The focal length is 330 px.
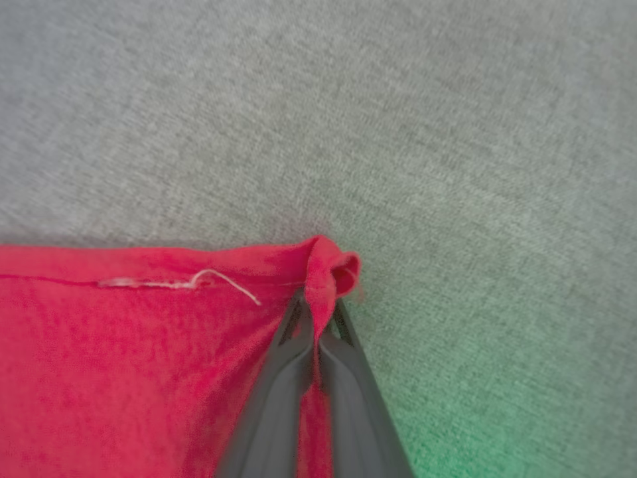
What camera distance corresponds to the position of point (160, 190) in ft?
0.39

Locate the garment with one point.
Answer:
[54, 365]

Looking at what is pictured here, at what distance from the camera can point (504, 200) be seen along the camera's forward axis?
0.11 meters

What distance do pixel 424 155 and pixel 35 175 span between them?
0.14 m

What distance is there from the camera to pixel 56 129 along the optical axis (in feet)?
0.40

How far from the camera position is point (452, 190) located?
11.1cm

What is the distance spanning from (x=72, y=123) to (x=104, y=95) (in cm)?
1.6

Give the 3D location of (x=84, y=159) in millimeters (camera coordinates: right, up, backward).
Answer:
(-86, 29, -120)

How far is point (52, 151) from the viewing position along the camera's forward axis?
0.12 meters

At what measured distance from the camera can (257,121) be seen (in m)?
0.12

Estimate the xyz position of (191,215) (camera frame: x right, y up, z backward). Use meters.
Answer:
(-0.045, 0.008, -0.116)

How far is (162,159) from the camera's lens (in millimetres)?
121

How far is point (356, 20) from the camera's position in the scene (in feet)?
0.38
